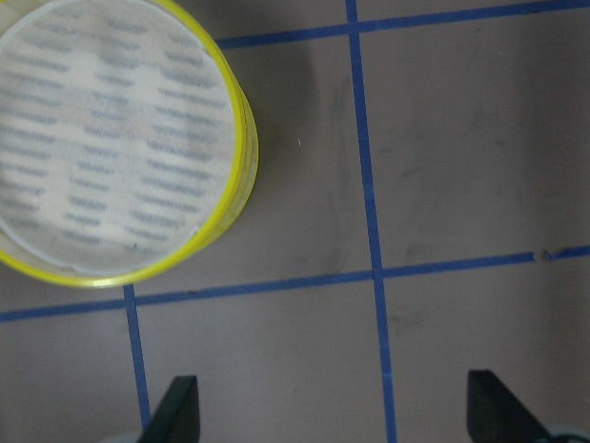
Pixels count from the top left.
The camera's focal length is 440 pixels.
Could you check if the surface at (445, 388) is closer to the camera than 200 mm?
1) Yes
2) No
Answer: 2
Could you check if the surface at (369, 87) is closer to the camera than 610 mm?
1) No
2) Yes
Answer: 2
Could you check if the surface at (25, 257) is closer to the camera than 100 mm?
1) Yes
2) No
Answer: 2
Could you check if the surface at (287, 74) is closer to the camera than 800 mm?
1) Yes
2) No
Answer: 1
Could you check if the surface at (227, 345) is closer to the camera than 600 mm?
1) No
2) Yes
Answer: 2
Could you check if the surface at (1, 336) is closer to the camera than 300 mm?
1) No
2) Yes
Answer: 1
